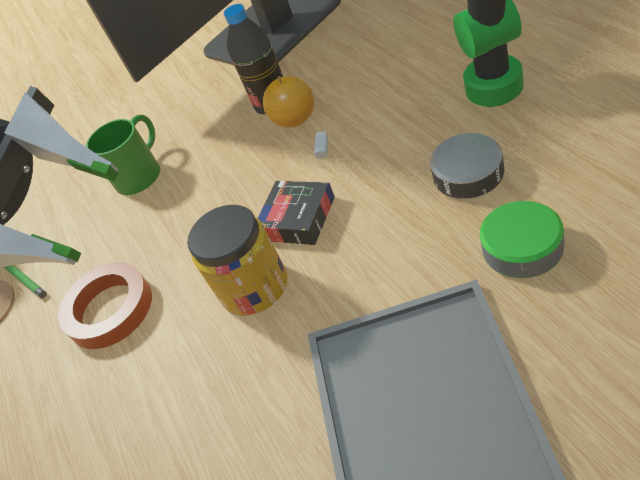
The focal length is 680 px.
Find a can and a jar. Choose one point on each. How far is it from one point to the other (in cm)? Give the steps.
Can: at (522, 239), depth ≈ 70.2 cm
Jar: at (237, 259), depth ≈ 71.6 cm
Gap across the image ≈ 29.6 cm
Depth gap = 71.6 - 70.2 = 1.4 cm
Distance = sqrt(gap across the image^2 + depth gap^2) = sqrt(29.6^2 + 1.4^2) = 29.6 cm
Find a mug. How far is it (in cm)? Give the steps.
Pixel: (128, 155)
Edge pixels: (110, 121), (151, 183)
Apparent size = sqrt((151 - 110)^2 + (183 - 121)^2) = 74 px
Actual size ≈ 10.8 cm
Distance = focal length * actual size / apparent size = 680 * 10.8 / 74 = 99.2 cm
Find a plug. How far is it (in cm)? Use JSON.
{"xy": [321, 145], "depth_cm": 92.8}
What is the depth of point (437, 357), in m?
0.678
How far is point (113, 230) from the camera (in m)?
0.957
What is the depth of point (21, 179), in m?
0.456
